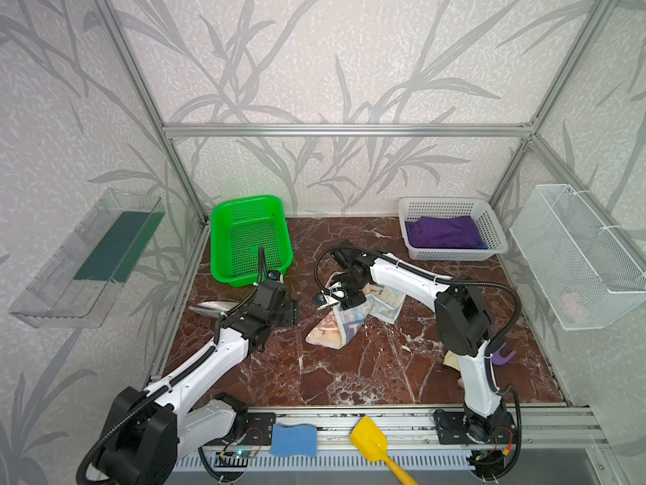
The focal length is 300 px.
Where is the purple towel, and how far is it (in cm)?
(458, 231), 115.2 cm
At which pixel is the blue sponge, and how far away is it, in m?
(287, 439), 0.713 m
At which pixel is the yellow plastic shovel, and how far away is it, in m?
(368, 438), 0.729 m
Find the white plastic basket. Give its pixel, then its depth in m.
(479, 208), 1.171 m
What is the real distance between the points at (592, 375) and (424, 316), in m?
0.439
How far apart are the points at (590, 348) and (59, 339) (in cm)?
127.2
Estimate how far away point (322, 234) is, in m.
1.192
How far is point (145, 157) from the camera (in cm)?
91.6
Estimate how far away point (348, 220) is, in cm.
124.2
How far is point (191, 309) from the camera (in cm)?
96.6
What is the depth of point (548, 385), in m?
0.827
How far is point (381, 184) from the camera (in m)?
1.171
